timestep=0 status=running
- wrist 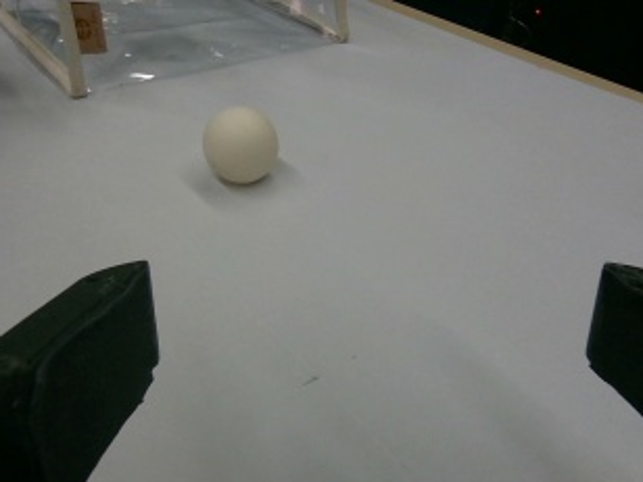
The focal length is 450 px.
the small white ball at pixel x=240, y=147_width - 39mm.
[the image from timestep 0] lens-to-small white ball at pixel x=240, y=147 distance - 227mm.
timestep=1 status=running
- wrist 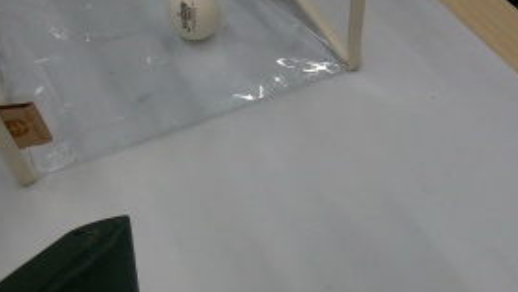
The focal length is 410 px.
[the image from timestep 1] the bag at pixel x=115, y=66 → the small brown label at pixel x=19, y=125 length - 106mm.
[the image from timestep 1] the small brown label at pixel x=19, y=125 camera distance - 216mm.
